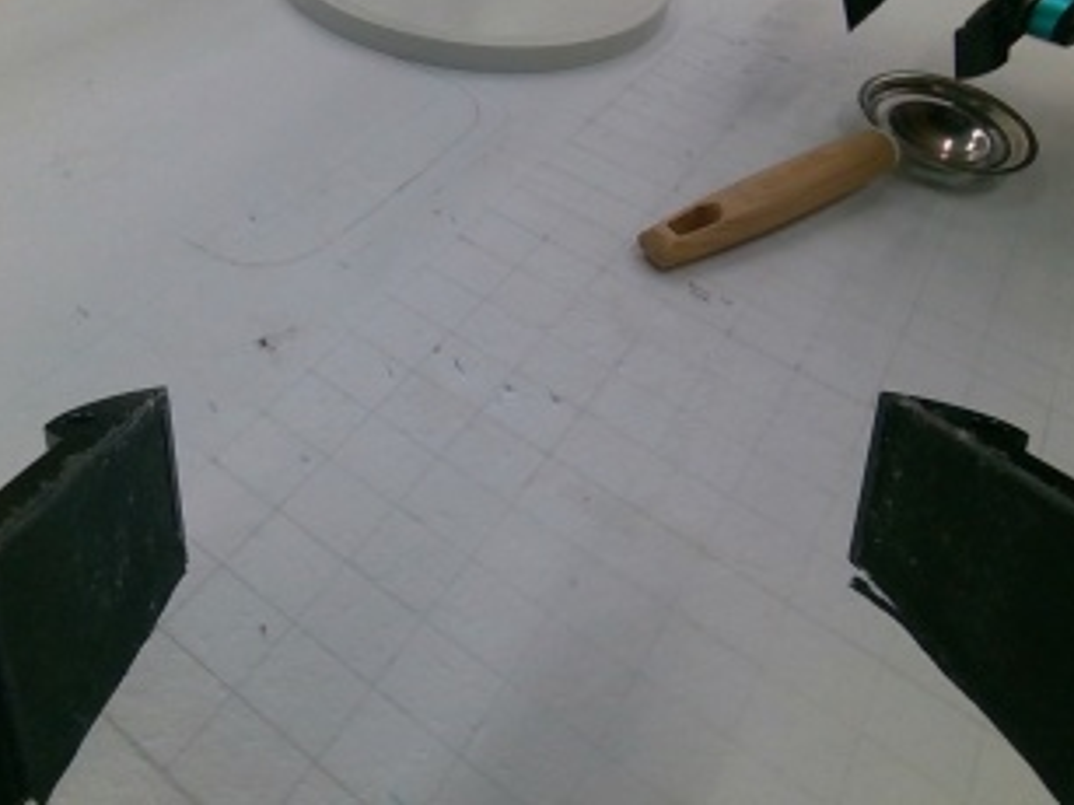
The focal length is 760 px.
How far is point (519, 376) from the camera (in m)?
0.228
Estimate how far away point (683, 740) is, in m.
0.166
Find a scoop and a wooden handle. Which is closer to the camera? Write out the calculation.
Scoop: at (949, 131), depth ≈ 31.8 cm
Wooden handle: at (792, 187), depth ≈ 27.3 cm
Compare the depths: 27.3 < 31.8
Closer to the camera: wooden handle
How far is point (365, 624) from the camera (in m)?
0.176
